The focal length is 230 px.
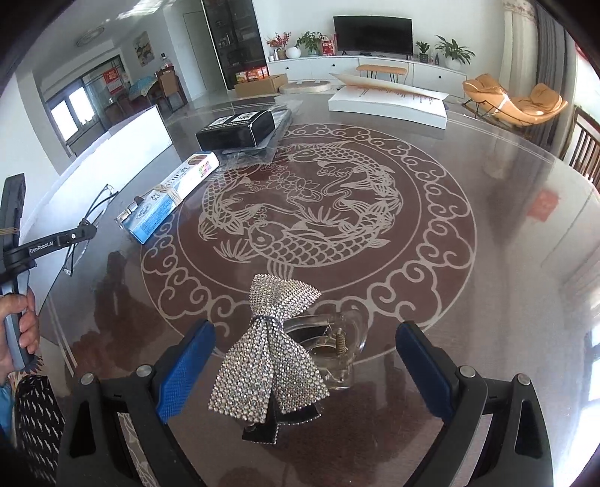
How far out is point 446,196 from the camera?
19.1cm

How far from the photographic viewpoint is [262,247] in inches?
7.26

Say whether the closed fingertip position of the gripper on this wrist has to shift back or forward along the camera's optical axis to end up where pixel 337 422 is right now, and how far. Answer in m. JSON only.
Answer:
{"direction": "back", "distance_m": 0.025}

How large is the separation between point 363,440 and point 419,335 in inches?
2.73

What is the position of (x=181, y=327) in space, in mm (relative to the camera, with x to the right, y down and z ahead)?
(-92, 53, 152)

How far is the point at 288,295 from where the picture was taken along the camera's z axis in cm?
10.7

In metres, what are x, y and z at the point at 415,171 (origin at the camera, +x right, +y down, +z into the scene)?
(0.121, -0.093, 0.217)

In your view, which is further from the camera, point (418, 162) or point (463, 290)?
point (418, 162)

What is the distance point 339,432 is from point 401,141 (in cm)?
31.6

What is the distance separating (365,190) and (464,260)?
11.0 centimetres

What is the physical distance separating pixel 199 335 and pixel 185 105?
460.6cm

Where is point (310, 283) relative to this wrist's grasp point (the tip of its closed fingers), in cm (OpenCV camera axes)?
(0.4, -1.9, 3.0)

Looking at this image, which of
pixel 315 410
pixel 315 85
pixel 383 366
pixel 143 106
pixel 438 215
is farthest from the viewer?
pixel 143 106

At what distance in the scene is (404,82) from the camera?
1.78 metres

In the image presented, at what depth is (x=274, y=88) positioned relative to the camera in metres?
2.18

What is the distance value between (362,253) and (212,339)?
0.386 feet

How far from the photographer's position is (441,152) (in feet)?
0.78

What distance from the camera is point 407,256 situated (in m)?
0.16

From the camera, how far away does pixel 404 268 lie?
155 millimetres

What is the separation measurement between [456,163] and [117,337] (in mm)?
412

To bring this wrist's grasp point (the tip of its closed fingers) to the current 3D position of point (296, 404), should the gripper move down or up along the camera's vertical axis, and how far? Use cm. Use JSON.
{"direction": "down", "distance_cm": 1.9}

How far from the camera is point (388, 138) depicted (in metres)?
0.27

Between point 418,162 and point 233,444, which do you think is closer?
point 233,444

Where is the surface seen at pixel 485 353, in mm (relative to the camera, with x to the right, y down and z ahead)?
(120, 63, 107)

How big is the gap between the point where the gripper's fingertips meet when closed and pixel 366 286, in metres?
0.05

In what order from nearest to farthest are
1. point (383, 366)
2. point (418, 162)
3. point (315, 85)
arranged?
point (383, 366) < point (418, 162) < point (315, 85)

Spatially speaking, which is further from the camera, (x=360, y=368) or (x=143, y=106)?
(x=143, y=106)
